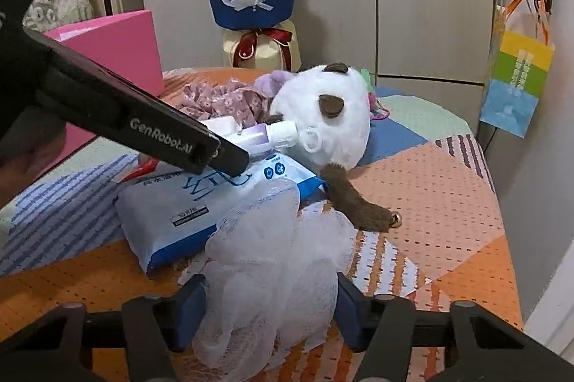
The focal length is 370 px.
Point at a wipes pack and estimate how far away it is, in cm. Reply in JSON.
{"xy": [168, 209], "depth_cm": 20.6}
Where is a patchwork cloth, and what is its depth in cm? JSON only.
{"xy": [423, 167], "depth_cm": 27.2}
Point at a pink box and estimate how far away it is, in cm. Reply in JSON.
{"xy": [119, 42], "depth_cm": 34.9}
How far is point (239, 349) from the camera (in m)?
0.12
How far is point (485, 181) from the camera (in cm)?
25.5
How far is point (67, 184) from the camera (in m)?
0.28
